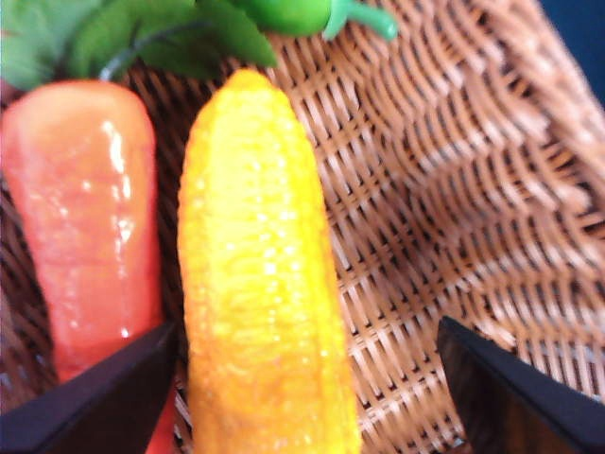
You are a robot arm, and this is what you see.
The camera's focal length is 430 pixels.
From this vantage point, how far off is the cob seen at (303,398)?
10.9 cm
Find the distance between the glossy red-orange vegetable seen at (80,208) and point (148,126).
3.1 cm
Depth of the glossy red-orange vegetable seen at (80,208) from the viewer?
11.5 cm
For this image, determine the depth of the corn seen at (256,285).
11.1 cm
